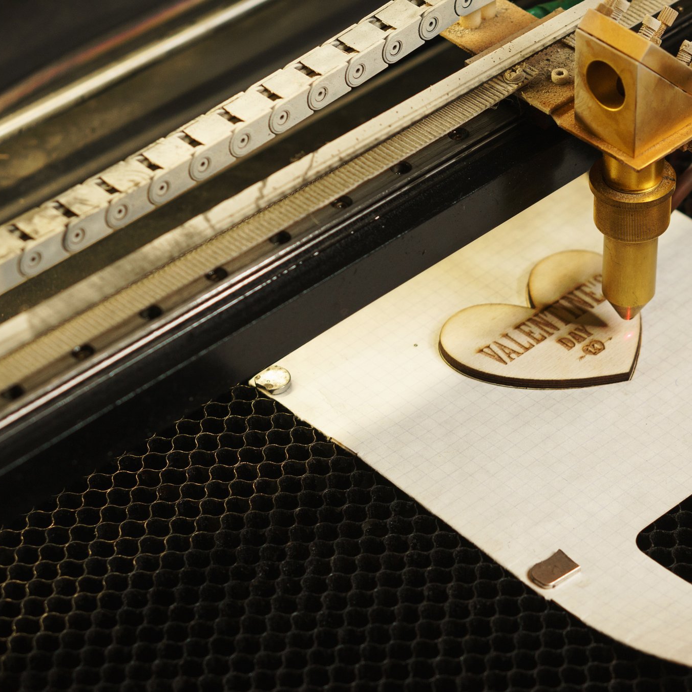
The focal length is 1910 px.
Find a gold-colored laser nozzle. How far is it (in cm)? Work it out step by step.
Location: (631, 229)
Edge pixels: (628, 318), (632, 168)
Size in pixels = sqrt((632 - 628)^2 + (318 - 168)^2) = 150 px
Real size: about 6.0 cm
Depth = focal length * real size / size in pixels = 1910 * 6.0 / 150 = 76.4 cm
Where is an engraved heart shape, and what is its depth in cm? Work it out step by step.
Location: (546, 331)
Edge pixels: (440, 348), (640, 316)
Size in pixels = sqrt((640 - 440)^2 + (348 - 316)^2) = 203 px
Real size: about 8.9 cm
Depth = focal length * real size / size in pixels = 1910 * 8.9 / 203 = 83.7 cm
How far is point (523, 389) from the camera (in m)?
0.828
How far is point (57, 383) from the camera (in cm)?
68.6
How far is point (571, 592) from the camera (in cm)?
75.4
